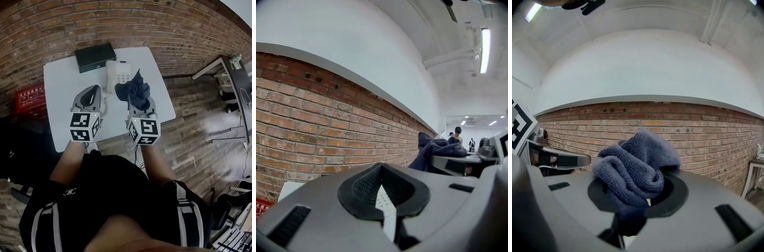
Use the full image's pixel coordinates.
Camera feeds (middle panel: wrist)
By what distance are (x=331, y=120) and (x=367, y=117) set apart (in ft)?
0.85

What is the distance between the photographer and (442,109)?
246.4 cm

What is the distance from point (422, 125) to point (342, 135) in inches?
56.66

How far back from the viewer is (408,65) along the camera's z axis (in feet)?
2.59

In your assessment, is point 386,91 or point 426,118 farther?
point 426,118

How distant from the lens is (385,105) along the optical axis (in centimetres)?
70.7

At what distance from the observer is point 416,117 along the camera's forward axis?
38.03 inches

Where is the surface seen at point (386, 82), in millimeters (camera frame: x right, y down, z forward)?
(32, -320, 519)

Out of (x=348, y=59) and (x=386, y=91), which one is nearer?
(x=348, y=59)

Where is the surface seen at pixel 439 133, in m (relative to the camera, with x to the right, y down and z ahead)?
(2.084, 0.270, 2.395)

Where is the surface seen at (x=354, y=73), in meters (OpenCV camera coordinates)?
(-0.155, -0.294, 0.358)

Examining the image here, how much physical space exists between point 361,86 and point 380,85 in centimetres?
15.9

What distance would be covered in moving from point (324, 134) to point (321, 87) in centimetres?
28.6

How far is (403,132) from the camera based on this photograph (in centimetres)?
92.5

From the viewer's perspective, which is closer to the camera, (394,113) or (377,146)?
(377,146)

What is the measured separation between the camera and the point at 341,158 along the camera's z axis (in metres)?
0.45

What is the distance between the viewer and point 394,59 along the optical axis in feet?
1.94

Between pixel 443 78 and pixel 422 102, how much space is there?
2097mm

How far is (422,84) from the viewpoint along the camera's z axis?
109.5 cm

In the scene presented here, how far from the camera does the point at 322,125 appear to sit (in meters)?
0.37

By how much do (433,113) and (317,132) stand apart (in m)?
2.08

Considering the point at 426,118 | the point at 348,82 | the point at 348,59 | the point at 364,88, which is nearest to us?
the point at 348,59

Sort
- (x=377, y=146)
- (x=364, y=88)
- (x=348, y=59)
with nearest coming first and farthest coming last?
(x=348, y=59) < (x=364, y=88) < (x=377, y=146)
